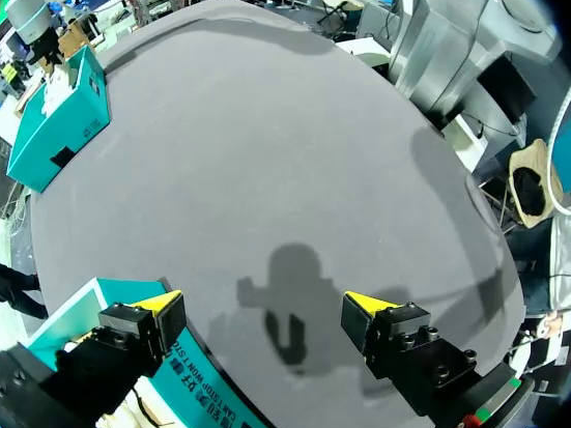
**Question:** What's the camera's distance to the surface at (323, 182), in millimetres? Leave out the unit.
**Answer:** 333

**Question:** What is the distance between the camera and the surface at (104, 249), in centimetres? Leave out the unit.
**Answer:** 28.3

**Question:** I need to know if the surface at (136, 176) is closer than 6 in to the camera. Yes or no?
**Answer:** No.

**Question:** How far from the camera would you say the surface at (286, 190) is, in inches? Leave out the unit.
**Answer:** 12.9

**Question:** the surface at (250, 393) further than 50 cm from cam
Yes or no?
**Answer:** No.

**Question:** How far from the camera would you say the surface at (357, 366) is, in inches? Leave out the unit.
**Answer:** 10.0

